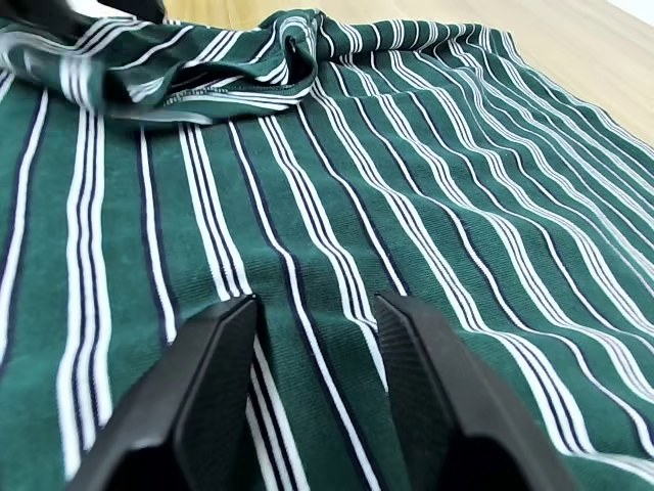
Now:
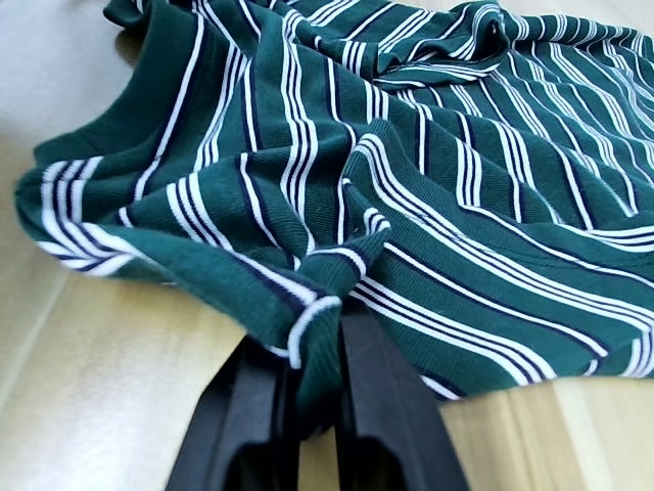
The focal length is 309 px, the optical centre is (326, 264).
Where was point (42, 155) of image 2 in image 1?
out of view
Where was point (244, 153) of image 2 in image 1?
out of view
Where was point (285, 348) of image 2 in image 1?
moved
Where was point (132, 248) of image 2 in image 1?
out of view
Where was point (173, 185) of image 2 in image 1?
out of view
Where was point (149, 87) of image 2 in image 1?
out of view
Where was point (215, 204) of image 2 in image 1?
out of view
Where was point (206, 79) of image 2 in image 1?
out of view
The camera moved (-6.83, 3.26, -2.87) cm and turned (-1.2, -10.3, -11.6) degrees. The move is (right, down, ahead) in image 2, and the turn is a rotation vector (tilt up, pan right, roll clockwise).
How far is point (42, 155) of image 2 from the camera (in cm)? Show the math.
Match in image 1: out of view, so can't triangulate
Estimated depth ≈ 10.5 cm
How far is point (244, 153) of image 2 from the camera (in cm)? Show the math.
Match in image 1: out of view, so can't triangulate
Estimated depth ≈ 11.1 cm
